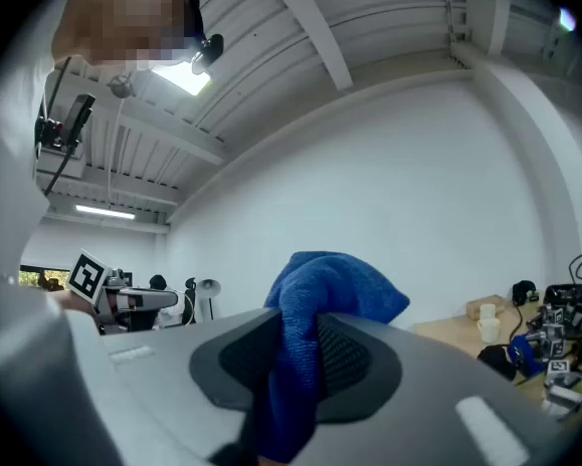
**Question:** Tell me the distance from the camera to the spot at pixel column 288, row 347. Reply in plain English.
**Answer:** Somewhere near 9.0 cm.

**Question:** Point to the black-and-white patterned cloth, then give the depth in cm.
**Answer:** I can't find the black-and-white patterned cloth in this picture.

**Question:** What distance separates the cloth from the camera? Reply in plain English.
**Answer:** 9.5 cm or so.

